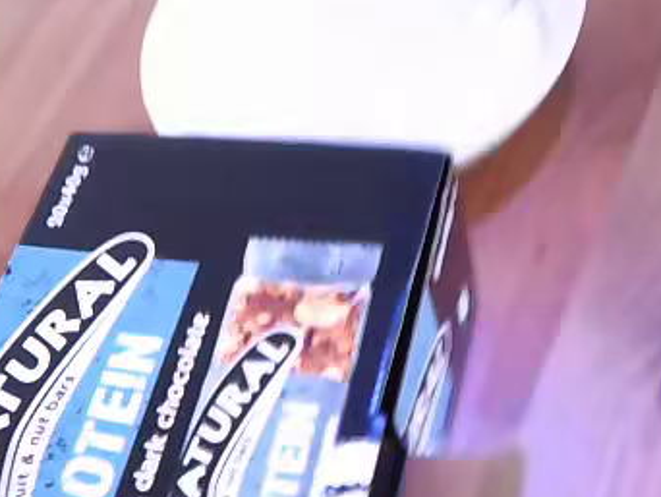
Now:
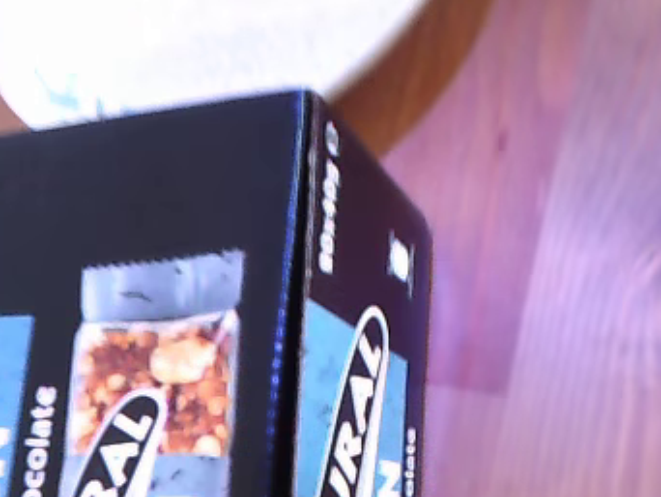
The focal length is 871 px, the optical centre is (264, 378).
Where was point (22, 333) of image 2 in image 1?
[187, 274]
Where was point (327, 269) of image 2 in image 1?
[436, 278]
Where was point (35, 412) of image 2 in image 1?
[190, 331]
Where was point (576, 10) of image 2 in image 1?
[612, 172]
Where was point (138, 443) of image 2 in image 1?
[274, 364]
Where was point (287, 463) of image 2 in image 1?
[393, 394]
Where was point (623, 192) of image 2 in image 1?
[629, 302]
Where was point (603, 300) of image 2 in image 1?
[604, 375]
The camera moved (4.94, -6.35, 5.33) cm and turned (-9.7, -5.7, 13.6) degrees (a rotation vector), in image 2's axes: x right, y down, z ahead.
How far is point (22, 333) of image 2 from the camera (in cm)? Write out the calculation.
In image 1: (187, 274)
Lens distortion: small
With the camera's turn undone = (187, 274) rotated by (9.7, 5.7, -13.6) degrees = (231, 134)
Disparity in x = 231 − 22 = 209 px
Pixels from centre = 231 − 264 = -33 px
Depth = (focal length × move right − pixels from centre × move ahead) ÷ disparity = (871 × 4.94 − (-33) × 5.33) ÷ 209 = (4302.74 − (-175.89)) ÷ 209 = 4478.63 ÷ 209 = 21.4 cm
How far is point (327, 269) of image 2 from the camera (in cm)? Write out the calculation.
In image 1: (436, 278)
Lens distortion: small
With the camera's turn undone = (436, 278) rotated by (9.7, 5.7, -13.6) degrees = (488, 70)
Disparity in y = 70 − 269 = -199 px
Pixels from centre = 70 − 378 = -308 px
Depth = (focal length × move down − pixels from centre × move ahead) ÷ disparity = (871 × (-6.35) − (-308) × 5.33) ÷ (-199) = (-5530.85 − (-1641.64)) ÷ (-199) = -3889.21 ÷ (-199) = 19.5 cm
